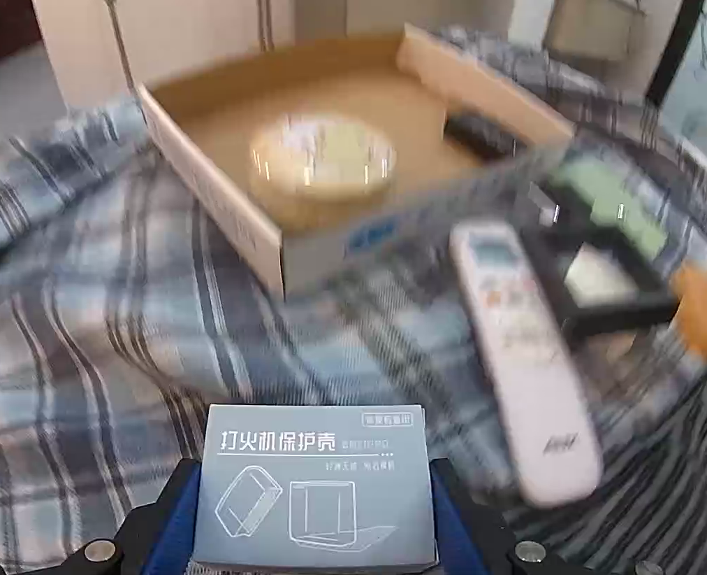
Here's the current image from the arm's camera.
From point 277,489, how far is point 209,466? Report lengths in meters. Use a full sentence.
Going straight from point 277,489 to point 209,466 covers 0.020m.
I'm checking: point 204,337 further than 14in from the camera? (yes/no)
no
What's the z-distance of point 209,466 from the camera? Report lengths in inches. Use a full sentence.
The camera is separated from point 209,466 by 4.0in.
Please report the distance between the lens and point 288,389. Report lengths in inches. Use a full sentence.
Seen from the camera, point 288,389 lies at a depth of 6.3in.
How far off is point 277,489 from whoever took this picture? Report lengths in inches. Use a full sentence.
The z-distance from the camera to point 277,489 is 3.9in.
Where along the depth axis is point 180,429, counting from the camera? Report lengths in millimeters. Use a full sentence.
In this image, the depth of point 180,429 is roughly 150mm.
